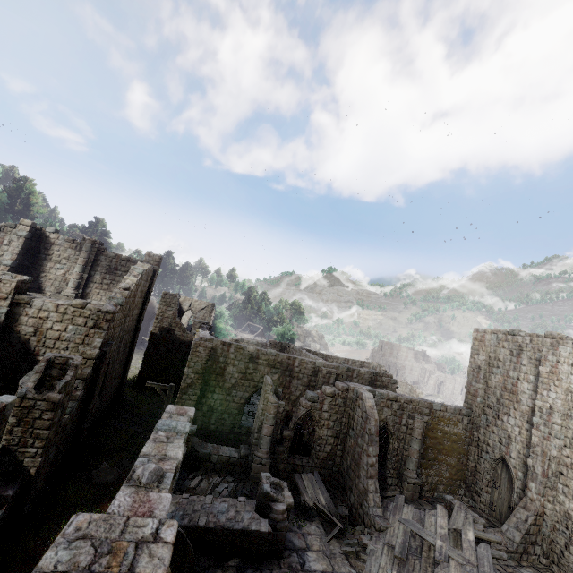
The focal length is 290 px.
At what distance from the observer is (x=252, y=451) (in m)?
16.7

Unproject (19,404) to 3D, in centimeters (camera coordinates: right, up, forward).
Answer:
(-968, -426, 1038)

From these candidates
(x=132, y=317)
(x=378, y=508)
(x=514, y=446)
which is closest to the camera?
(x=378, y=508)

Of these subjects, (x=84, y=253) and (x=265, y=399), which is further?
(x=84, y=253)

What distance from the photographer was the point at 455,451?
19.9 metres

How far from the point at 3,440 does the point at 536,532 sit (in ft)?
81.4

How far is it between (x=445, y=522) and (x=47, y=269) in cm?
3130

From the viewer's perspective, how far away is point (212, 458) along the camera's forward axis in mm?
16406

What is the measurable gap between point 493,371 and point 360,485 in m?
12.7

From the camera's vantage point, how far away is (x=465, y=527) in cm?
1292

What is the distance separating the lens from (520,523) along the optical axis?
49.6ft

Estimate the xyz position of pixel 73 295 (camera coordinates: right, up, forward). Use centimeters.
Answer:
(-1717, -69, 2314)

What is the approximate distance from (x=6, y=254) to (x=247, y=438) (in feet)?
74.3

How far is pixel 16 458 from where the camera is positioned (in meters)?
10.3

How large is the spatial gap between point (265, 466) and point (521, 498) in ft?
49.2

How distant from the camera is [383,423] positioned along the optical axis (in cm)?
1888

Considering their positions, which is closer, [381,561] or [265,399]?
[381,561]

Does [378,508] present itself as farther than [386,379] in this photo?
No

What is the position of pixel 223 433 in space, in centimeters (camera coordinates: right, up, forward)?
(-442, -1031, 2005)

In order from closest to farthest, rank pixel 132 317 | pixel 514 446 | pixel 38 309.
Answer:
pixel 38 309 < pixel 514 446 < pixel 132 317

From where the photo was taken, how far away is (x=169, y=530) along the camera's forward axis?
3695 mm

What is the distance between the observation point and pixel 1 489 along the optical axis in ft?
31.9

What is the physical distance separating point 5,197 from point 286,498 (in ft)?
198
